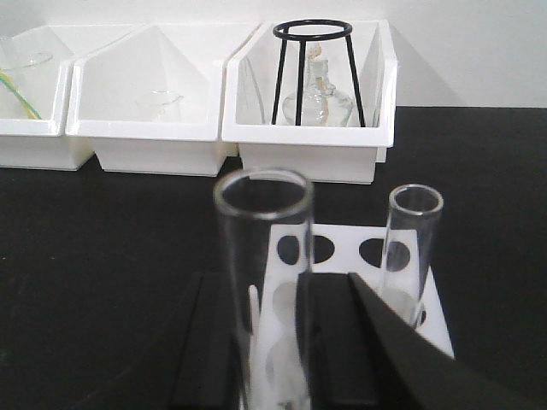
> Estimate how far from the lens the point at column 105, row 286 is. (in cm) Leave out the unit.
31.5
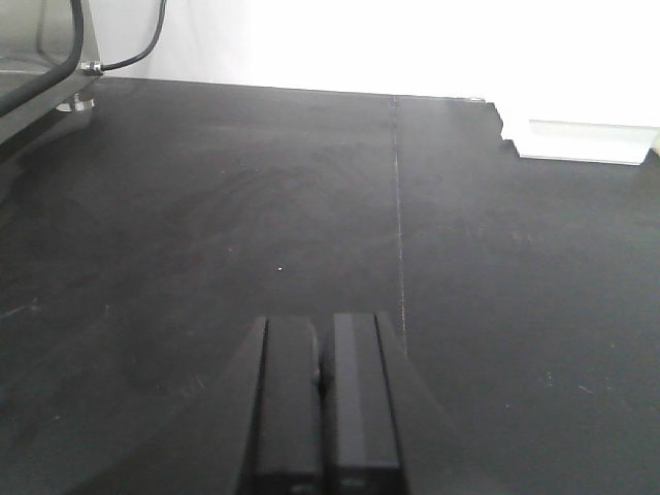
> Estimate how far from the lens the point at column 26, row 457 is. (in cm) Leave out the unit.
25.3
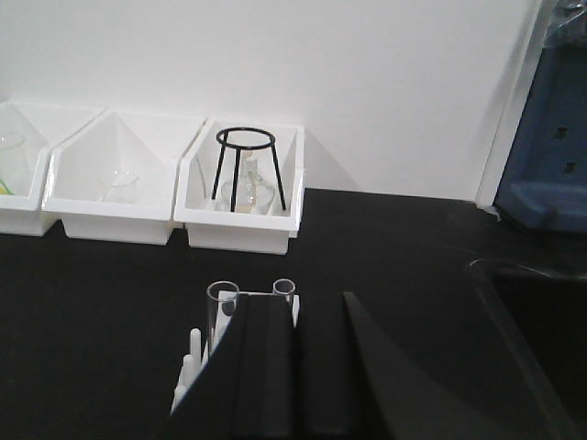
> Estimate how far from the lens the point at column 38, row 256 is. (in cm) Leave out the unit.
56.3
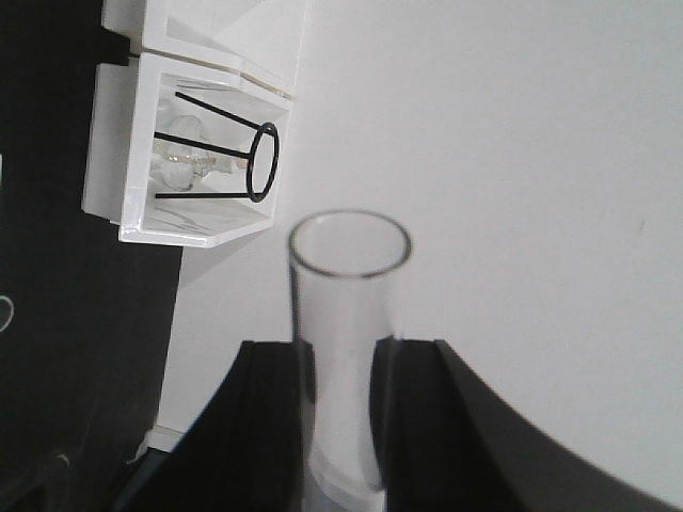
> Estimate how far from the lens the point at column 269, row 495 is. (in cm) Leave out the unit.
7.3
